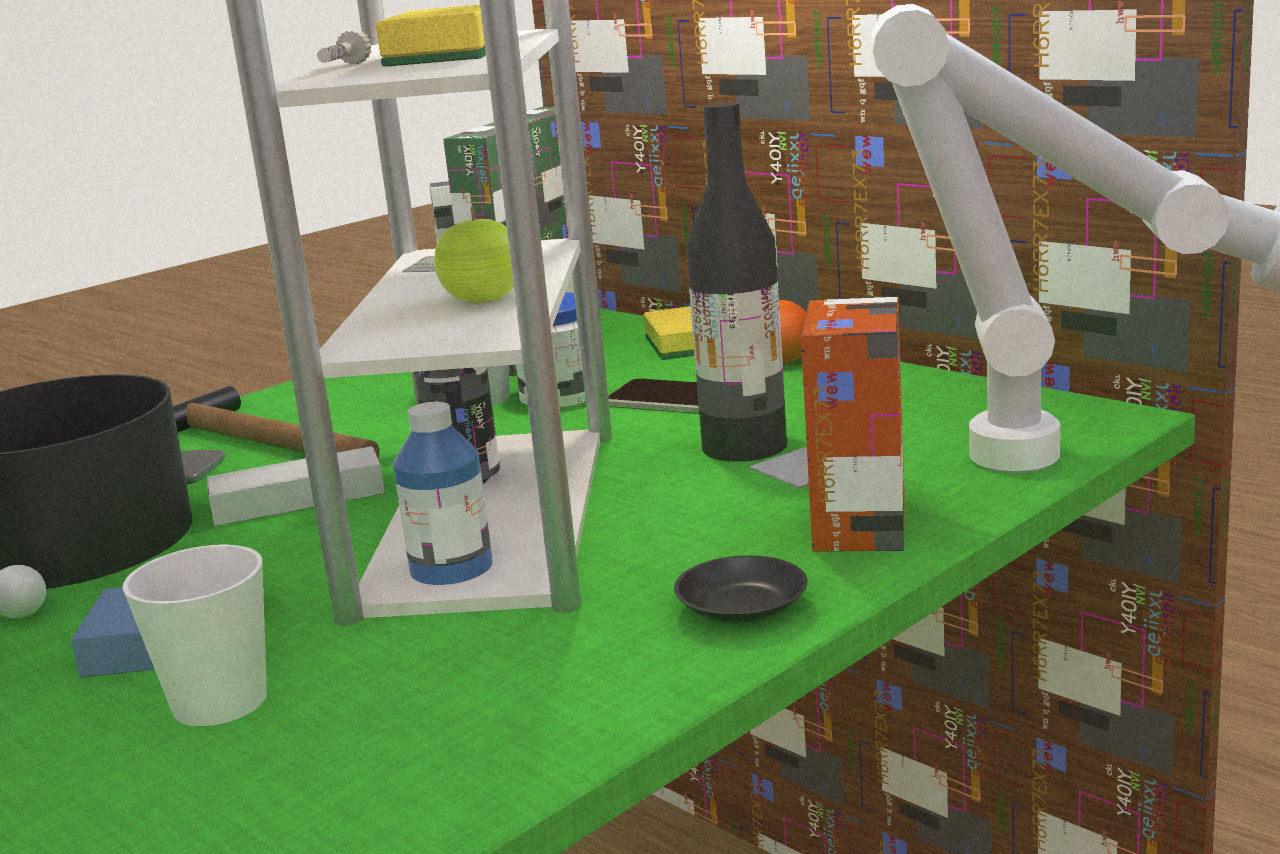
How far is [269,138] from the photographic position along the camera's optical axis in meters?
0.93

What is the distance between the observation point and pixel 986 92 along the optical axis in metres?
1.12

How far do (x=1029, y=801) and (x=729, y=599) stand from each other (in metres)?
0.75

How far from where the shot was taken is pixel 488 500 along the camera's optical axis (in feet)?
3.99

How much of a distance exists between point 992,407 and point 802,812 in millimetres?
852

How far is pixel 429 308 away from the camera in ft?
3.63

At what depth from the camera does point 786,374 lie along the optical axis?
4.917 ft

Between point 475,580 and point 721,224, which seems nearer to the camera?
point 475,580

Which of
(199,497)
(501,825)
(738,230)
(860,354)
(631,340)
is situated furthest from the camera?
(631,340)

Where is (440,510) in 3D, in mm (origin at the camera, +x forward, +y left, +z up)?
(1049, 142, -60)

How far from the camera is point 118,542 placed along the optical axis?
116.4 centimetres

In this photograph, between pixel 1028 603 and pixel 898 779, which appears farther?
pixel 898 779

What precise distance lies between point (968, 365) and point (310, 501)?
2.196 feet

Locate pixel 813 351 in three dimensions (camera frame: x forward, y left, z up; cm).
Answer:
(103.7, -12.2, 5.3)

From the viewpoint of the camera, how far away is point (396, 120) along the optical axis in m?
1.27

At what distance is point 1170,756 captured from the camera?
1.46 metres
